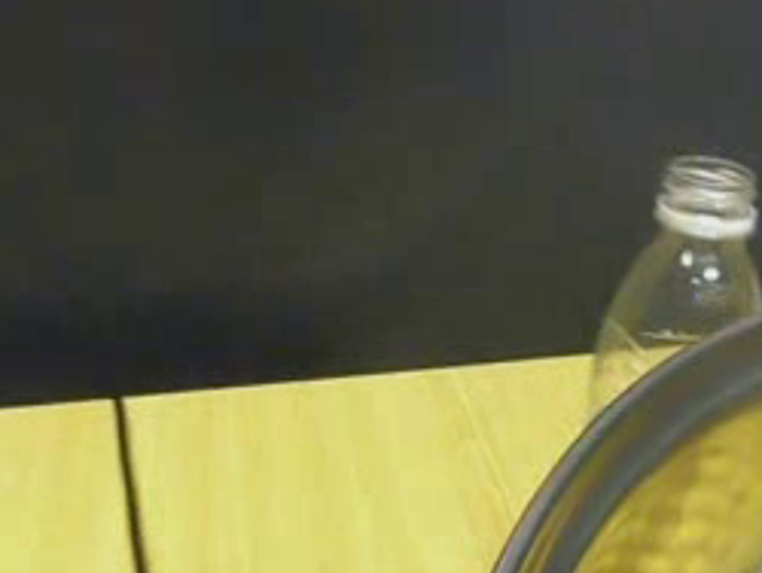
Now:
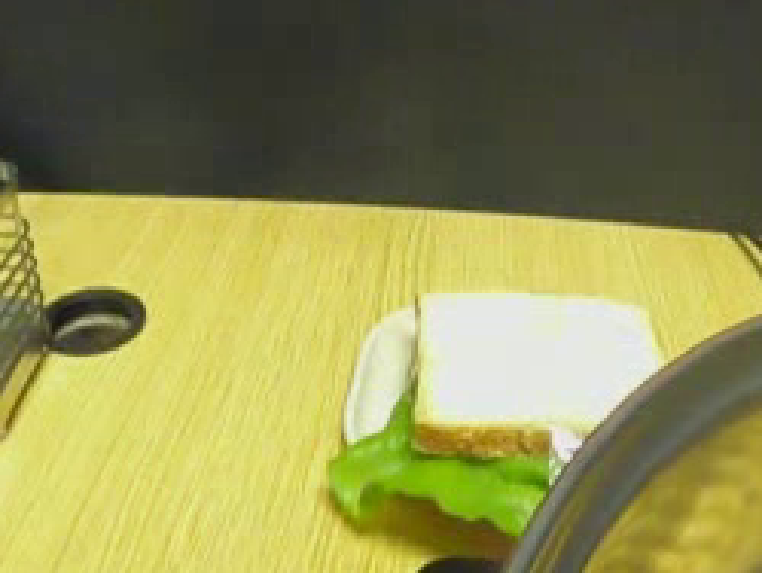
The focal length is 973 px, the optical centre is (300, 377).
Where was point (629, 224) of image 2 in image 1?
[18, 406]
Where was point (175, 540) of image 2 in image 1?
out of view
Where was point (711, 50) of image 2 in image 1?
[55, 214]
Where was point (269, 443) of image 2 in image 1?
out of view
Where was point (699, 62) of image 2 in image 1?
[47, 228]
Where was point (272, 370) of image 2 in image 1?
out of view
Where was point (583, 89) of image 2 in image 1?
out of view
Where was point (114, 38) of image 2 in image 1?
out of view
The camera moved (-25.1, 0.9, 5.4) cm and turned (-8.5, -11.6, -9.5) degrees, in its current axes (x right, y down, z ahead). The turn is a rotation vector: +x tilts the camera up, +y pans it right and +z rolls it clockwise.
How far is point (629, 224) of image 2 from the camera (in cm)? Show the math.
Match in image 1: (18, 406)
Lens distortion: too large to triangulate
Depth by eye ≈ 60.7 cm
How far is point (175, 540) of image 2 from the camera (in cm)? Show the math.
Match in image 1: out of view, so can't triangulate
Depth by eye ≈ 38.3 cm
